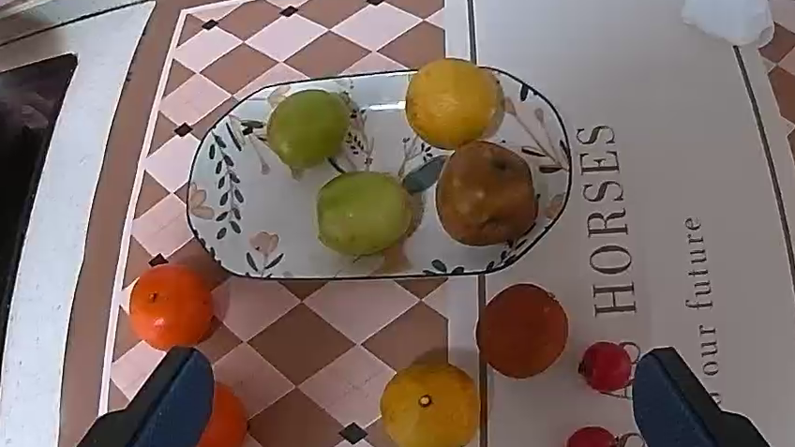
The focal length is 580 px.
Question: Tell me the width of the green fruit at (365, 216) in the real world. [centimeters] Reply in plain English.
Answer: Edge to edge, the green fruit at (365, 216) spans 5.9 cm.

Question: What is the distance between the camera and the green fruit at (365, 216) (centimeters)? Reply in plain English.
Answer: The green fruit at (365, 216) has a depth from the camera of 35.5 cm.

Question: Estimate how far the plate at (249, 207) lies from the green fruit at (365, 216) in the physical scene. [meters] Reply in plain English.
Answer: The real-world distance between the green fruit at (365, 216) and the plate at (249, 207) is approximately 0.116 m.

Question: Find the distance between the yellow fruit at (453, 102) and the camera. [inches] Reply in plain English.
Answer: The yellow fruit at (453, 102) has a depth from the camera of 14.6 in.

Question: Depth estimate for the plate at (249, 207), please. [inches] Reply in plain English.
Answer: The depth of the plate at (249, 207) is 16.6 in.

